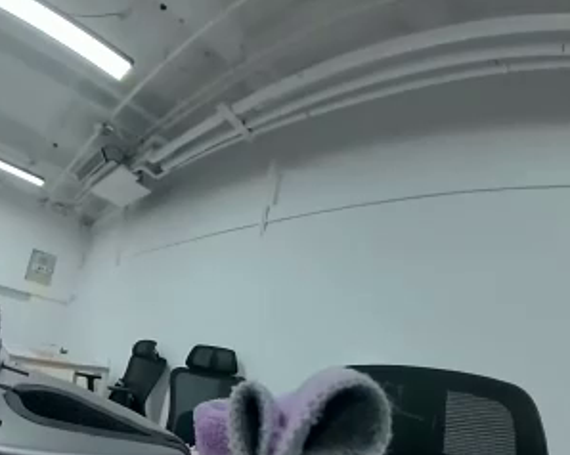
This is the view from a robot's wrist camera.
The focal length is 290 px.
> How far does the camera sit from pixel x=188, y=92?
2.80 metres
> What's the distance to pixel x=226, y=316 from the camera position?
1.97 metres
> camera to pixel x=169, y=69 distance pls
2.57 metres
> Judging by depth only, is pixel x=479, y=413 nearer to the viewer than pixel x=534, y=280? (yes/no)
Yes
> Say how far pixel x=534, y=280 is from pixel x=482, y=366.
0.47 metres
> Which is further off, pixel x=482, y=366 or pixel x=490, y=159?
Pixel x=490, y=159
